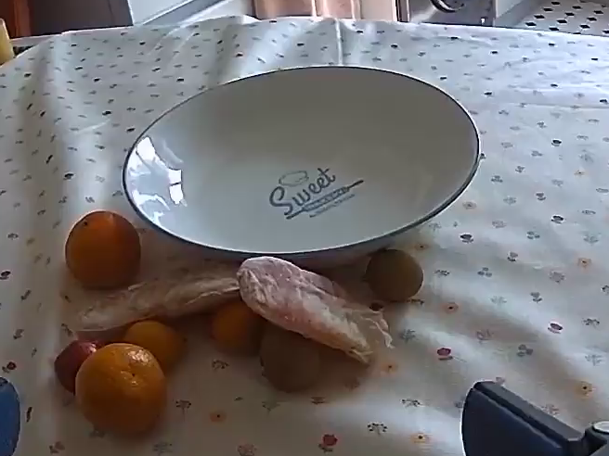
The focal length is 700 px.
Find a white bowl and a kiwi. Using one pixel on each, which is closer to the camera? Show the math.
White bowl: at (312, 164), depth ≈ 44.4 cm
Kiwi: at (395, 272), depth ≈ 33.3 cm
Comparison: 33.3 < 44.4
Closer: kiwi
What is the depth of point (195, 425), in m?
0.30
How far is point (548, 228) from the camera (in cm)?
36.4
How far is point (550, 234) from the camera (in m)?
0.36
